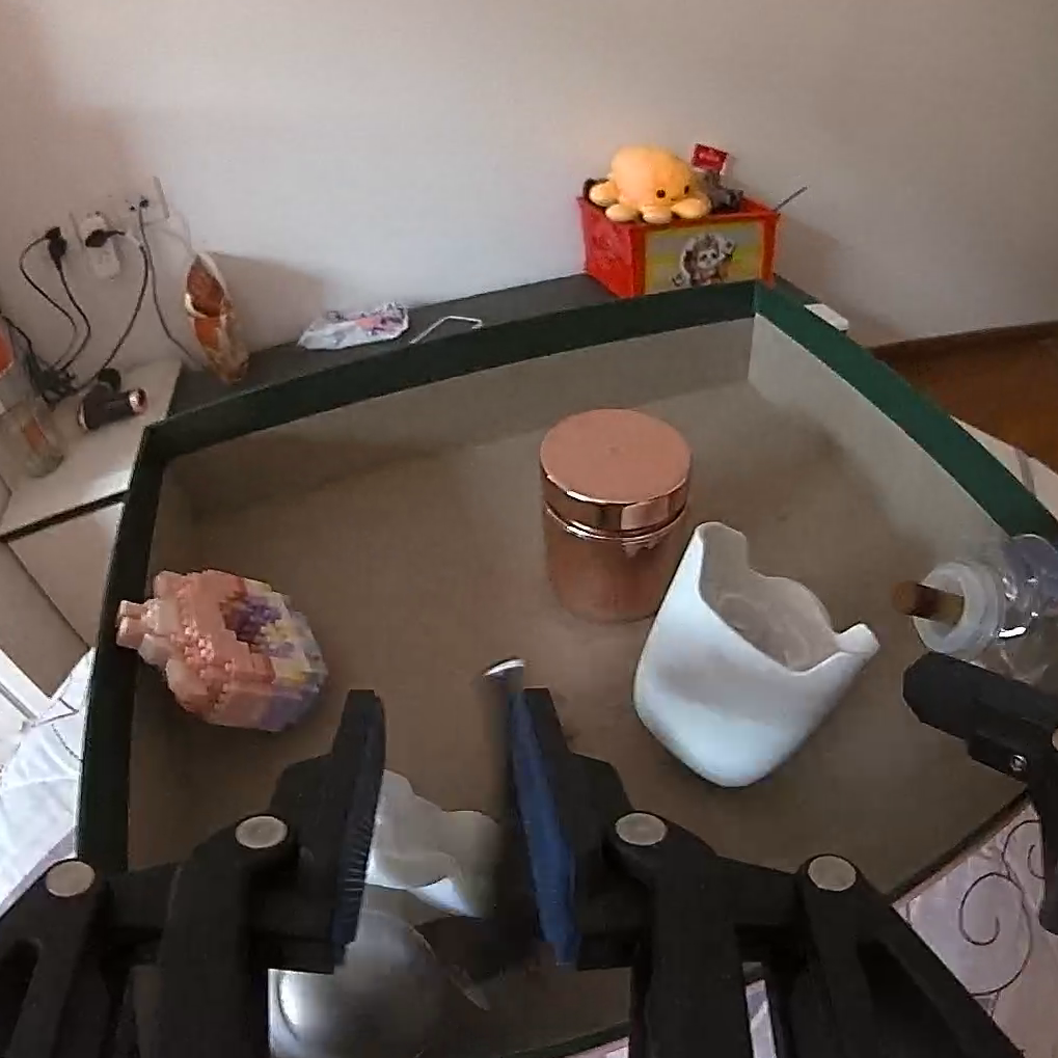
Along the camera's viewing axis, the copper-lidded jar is 172 mm out.
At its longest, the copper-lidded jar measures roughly 65 mm.
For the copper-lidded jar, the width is 41 mm.
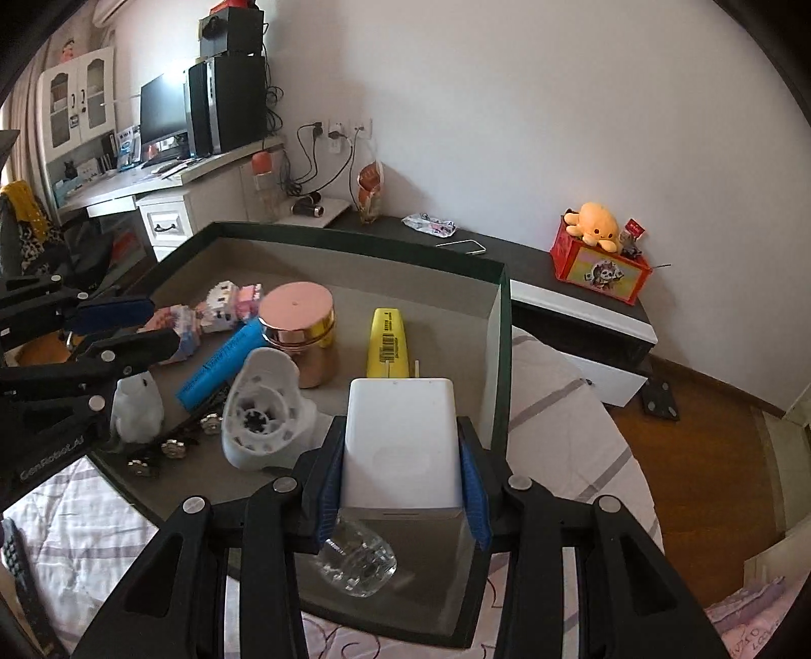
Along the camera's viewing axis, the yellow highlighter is 195 mm out.
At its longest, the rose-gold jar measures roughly 65 mm.
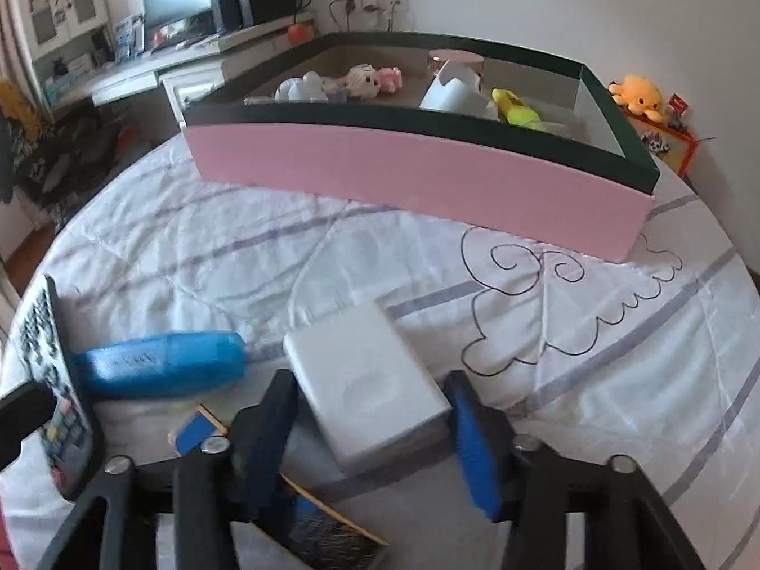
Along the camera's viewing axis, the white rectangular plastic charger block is 99 mm out.
